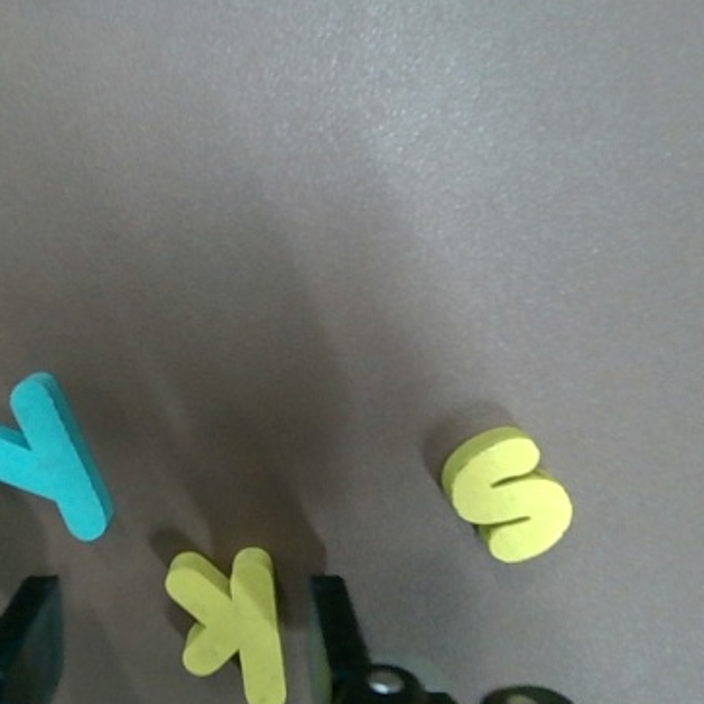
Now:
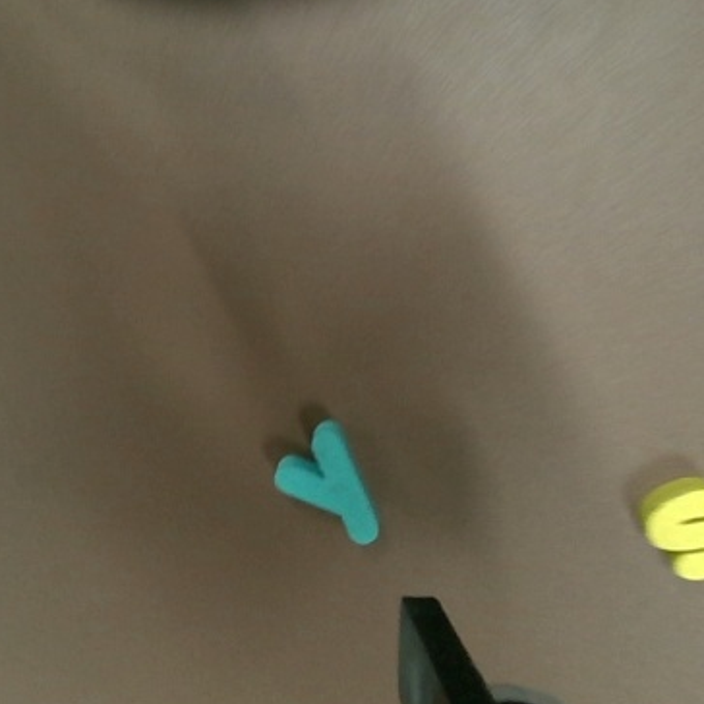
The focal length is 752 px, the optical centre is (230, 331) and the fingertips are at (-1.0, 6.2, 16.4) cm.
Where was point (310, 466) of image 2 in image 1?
[12, 435]
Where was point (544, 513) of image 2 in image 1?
[326, 486]
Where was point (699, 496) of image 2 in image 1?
[509, 447]
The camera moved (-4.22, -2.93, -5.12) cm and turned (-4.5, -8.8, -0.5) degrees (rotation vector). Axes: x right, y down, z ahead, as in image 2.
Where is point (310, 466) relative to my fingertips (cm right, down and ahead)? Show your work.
Match in image 1: (12, 435)
Lens distortion: small
With the camera's turn undone = (12, 435) rotated by (4.5, 8.8, 0.5) degrees = (133, 372)
Disparity in x = 133 − 310 = -177 px
Pixels from centre = 133 − 230 = -97 px
Depth = (focal length × move right − pixels from centre × move ahead) / disparity = (752 × (-4.22) − (-97) × (-5.12)) / (-177) = (-3173.44 − 496.64) / (-177) = -3670.08 / (-177) = 20.7 cm
Right of the camera = (x − centre x) × depth / focal length = (310 − 230) × 20.7 / 752 = 2.2 cm
Down from the camera = (y − centre y) × depth / focal length = (466 − 331) × 20.7 / 752 = 3.7 cm
From the fingertips = (right, down, depth) − fingertips = (2.2, 3.7, 20.7) − (-1.0, 6.2, 16.4) = (3.2, -2.5, 4.3) cm
Between the fingers? no
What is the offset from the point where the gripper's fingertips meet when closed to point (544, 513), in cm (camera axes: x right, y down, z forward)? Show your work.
Match in image 1: (326, 486)
Lens distortion: small
With the camera's turn undone = (326, 486) rotated by (4.5, 8.8, 0.5) degrees = (443, 430)
Disparity in x = 443 − 544 = -101 px
Pixels from centre = 443 − 230 = 213 px
Depth = (focal length × move right − pixels from centre × move ahead) / disparity = (752 × (-4.22) − 213 × (-5.12)) / (-101) = (-3173.44 − (-1090.56)) / (-101) = -2082.88 / (-101) = 20.6 cm
Right of the camera = (x − centre x) × depth / focal length = (544 − 230) × 20.6 / 752 = 8.6 cm
Down from the camera = (y − centre y) × depth / focal length = (513 − 331) × 20.6 / 752 = 5.0 cm
From the fingertips = (right, down, depth) − fingertips = (8.6, 5.0, 20.6) − (-1.0, 6.2, 16.4) = (9.6, -1.2, 4.2) cm
Between the fingers? no
